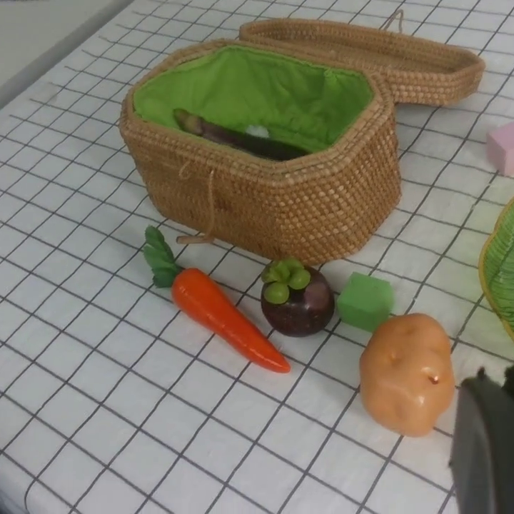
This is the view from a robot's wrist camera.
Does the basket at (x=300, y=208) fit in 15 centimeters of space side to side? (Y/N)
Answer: N
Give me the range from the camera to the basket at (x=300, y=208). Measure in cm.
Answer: ~55.6 centimeters
